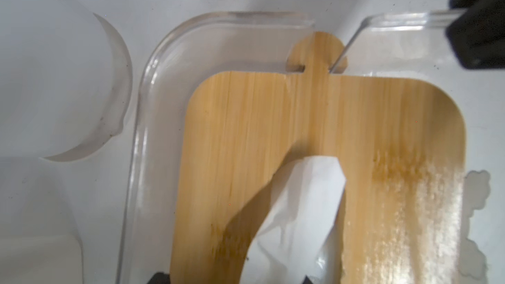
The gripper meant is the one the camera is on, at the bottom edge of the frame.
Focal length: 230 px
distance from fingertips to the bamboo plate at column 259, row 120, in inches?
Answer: 2.5 in
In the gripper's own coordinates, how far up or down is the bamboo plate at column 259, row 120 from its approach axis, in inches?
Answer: 2.1 in up
